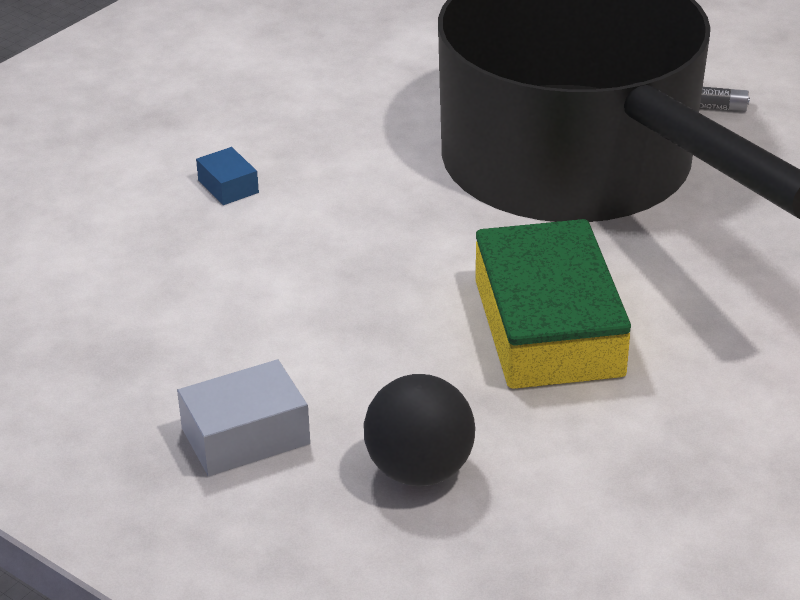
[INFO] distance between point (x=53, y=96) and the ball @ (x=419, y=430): 47.8 cm
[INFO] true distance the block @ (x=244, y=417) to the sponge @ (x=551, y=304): 18.1 cm
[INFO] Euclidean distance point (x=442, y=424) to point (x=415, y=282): 18.6 cm
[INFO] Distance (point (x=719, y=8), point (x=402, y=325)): 44.8 cm
